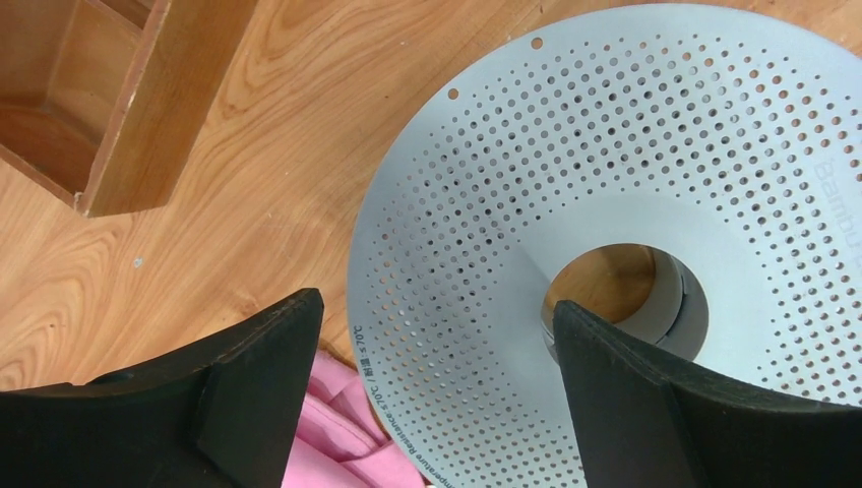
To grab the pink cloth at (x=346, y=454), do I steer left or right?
For alignment with the pink cloth at (x=346, y=454), the direction of travel is left.
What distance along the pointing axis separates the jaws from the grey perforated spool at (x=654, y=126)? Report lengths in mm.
Depth-wise, along the approach, the grey perforated spool at (x=654, y=126) lies in front of the fingers by 34 millimetres.
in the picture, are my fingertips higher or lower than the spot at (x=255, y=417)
The fingertips are higher in the picture.
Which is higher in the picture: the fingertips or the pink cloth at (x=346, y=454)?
The fingertips are higher in the picture.
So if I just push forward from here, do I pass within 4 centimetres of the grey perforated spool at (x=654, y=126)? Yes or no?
no
